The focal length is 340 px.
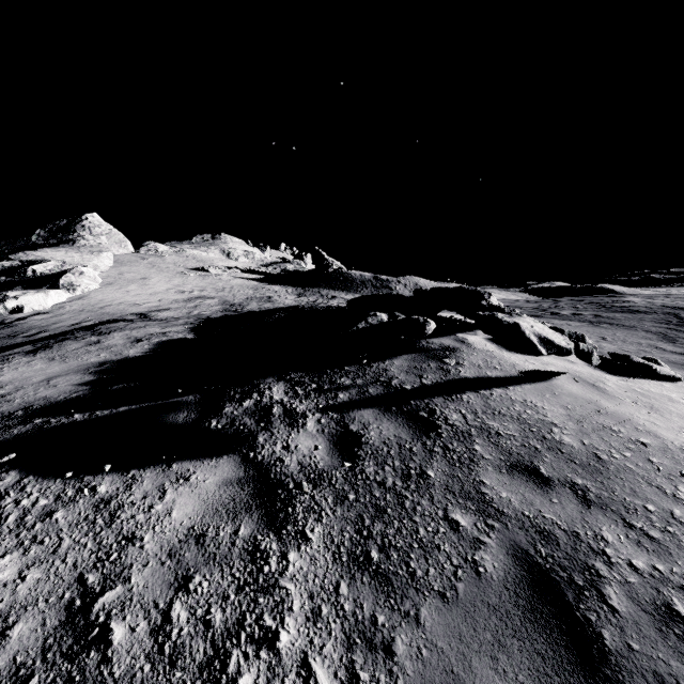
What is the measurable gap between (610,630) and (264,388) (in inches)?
172

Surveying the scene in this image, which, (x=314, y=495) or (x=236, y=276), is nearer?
(x=314, y=495)

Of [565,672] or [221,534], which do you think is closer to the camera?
[565,672]

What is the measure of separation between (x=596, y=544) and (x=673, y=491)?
1210 millimetres

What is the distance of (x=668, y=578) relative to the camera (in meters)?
2.58

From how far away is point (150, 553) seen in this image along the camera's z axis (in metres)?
2.67

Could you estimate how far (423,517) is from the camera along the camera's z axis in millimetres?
3164

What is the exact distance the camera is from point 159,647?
2135mm

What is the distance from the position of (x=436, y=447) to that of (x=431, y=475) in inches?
18.3

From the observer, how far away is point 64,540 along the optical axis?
268 centimetres

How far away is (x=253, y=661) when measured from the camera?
83.9 inches

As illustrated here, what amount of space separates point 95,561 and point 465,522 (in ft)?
9.89

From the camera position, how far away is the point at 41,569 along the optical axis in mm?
2465

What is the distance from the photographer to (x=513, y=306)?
2302 cm

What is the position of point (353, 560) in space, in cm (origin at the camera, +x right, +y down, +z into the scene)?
(9, 180, 282)

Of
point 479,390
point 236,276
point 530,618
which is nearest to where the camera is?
point 530,618

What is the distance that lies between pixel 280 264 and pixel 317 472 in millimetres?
53349

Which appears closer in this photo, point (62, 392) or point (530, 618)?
point (530, 618)

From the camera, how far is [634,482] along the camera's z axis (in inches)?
135

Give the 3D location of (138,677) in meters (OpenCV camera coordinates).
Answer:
(-1.19, 1.95, 1.99)

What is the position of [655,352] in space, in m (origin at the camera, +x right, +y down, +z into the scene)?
(7.83, 0.25, 8.54)

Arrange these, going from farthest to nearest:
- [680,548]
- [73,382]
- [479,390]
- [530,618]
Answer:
[73,382], [479,390], [680,548], [530,618]

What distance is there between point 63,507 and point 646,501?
17.3 ft
